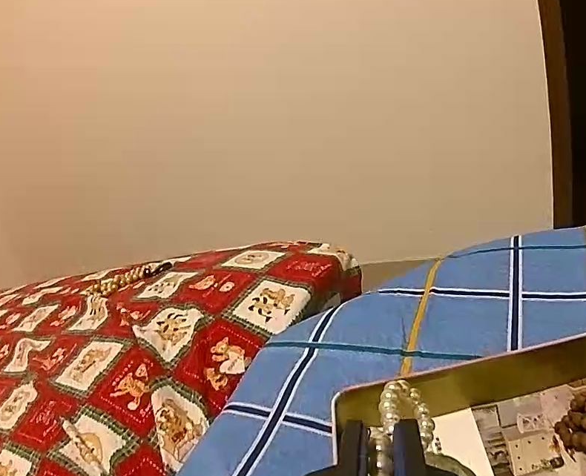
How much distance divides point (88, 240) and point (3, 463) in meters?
1.646

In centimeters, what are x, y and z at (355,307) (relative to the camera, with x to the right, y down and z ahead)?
(5.4, 6.0, 39.2)

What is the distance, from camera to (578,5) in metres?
2.083

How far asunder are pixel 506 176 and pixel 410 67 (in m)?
0.437

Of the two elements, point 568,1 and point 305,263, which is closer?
point 305,263

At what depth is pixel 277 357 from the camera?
360 millimetres

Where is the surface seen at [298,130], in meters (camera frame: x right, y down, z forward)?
(0.010, -0.335, 1.402)

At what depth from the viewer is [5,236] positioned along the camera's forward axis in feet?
6.657

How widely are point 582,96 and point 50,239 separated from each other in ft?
9.932

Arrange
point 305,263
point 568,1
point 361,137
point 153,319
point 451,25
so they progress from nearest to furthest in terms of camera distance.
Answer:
point 153,319
point 305,263
point 451,25
point 361,137
point 568,1

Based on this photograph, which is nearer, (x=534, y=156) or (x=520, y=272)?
(x=520, y=272)

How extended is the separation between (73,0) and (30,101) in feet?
1.540

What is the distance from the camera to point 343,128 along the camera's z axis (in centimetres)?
135.6

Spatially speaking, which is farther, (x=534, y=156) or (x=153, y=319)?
(x=534, y=156)

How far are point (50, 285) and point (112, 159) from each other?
0.896 metres

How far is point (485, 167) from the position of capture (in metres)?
1.278

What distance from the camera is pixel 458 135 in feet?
4.141

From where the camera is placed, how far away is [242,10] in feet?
4.214

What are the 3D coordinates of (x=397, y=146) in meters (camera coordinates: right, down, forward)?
(0.303, -0.281, 1.332)

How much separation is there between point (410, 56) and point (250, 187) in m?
0.667

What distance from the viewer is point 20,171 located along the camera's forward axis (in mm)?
1813

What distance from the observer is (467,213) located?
1.359 m

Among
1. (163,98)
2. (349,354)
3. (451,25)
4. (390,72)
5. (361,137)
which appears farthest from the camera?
(163,98)
